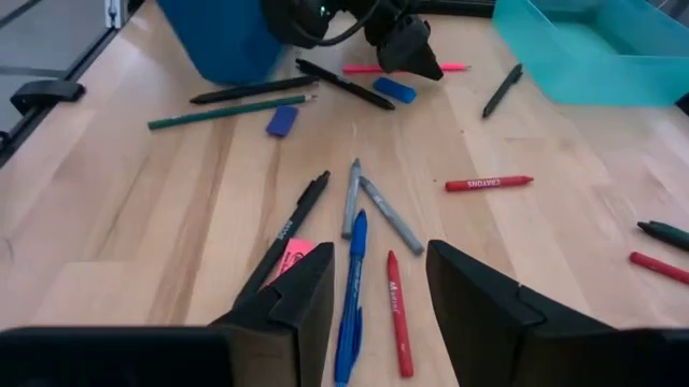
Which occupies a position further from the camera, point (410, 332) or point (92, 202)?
point (92, 202)

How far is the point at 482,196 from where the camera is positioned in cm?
31.4

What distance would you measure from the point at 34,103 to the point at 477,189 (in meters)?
0.448

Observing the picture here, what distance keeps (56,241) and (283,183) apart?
0.563 feet

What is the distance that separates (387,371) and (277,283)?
0.169 metres

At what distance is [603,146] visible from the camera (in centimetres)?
37.4

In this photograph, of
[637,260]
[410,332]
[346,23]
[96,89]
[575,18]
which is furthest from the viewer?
[575,18]

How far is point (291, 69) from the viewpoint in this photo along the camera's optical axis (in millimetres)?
427

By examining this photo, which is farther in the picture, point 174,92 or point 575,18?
point 575,18

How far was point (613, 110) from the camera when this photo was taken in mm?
423

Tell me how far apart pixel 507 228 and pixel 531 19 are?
1.048 ft

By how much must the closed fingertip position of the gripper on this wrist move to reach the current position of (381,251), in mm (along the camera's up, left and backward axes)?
(-24, -16, -160)

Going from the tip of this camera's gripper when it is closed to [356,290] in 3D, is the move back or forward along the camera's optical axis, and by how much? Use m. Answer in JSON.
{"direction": "forward", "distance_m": 0.131}

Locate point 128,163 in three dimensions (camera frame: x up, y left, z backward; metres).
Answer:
(0.028, 0.193, -0.307)

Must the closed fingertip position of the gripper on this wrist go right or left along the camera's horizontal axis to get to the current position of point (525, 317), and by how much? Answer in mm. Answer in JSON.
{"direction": "right", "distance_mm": 21}

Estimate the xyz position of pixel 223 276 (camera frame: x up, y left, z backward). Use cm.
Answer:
(-5.7, 8.6, -24.4)

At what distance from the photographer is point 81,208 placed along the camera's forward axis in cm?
27.3

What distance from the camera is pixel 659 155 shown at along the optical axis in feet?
1.218

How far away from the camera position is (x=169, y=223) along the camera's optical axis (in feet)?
0.886

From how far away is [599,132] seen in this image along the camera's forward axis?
1.277 ft

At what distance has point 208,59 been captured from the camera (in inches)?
13.74

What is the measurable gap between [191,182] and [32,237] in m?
0.114

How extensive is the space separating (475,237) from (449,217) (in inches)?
1.02

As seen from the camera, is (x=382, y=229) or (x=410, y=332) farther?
(x=382, y=229)

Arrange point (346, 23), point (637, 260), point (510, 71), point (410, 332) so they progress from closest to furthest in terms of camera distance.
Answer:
point (410, 332) < point (637, 260) < point (510, 71) < point (346, 23)

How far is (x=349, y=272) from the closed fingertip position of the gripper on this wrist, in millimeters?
146

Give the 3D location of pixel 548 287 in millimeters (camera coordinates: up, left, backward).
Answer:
(-69, -150, -258)
